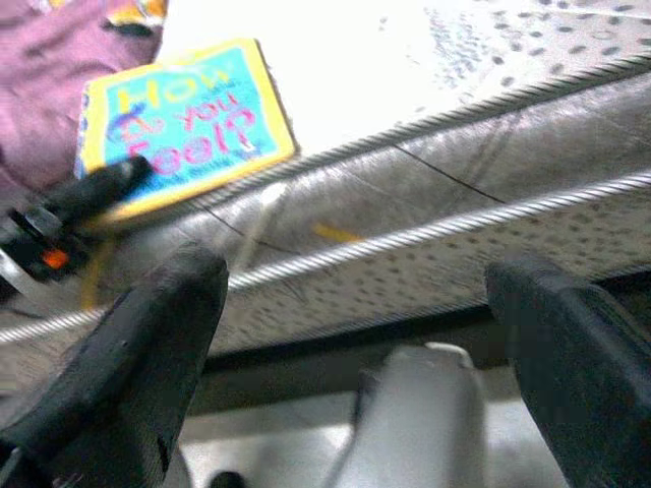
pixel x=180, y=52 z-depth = 457 millimeters
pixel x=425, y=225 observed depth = 289 millimeters
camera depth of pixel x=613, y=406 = 60 millimeters
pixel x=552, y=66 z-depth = 249 millimeters
